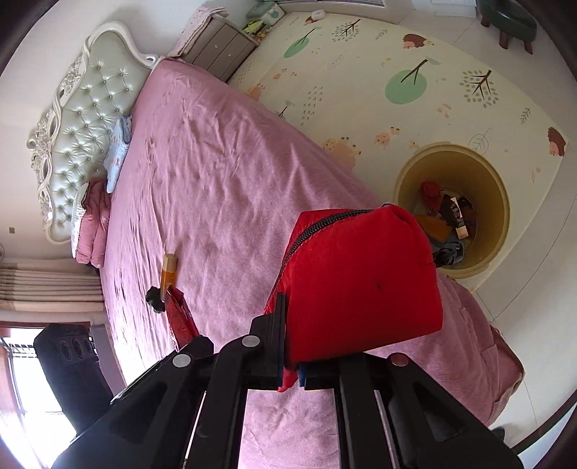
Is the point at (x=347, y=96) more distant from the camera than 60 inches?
nope
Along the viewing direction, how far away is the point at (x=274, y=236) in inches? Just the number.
11.8
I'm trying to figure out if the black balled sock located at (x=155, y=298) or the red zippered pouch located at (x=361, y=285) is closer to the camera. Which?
red zippered pouch
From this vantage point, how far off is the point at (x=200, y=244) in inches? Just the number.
16.0
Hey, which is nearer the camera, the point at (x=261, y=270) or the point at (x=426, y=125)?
point at (x=261, y=270)
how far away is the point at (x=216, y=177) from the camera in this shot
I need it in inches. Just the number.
15.4
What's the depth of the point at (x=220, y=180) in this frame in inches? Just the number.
15.1
